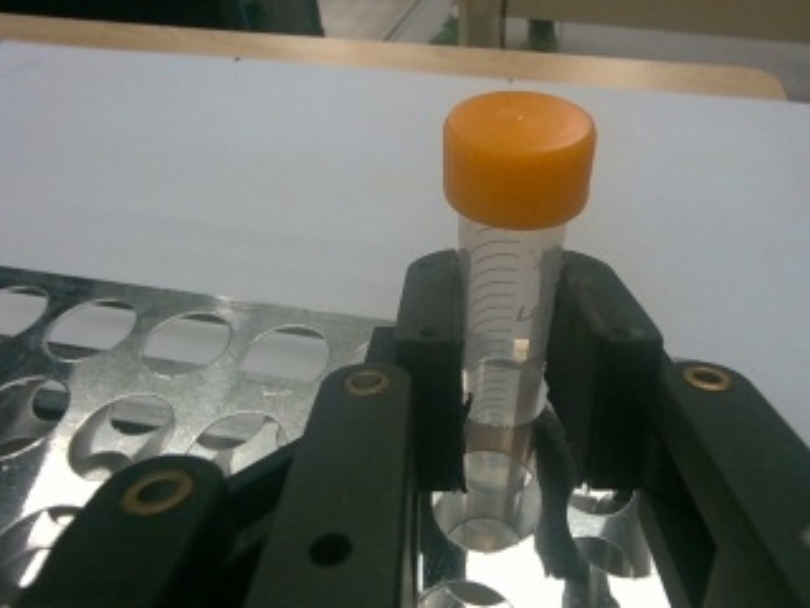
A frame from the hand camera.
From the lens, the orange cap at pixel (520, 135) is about 7cm away.
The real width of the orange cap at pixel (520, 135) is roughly 2cm.
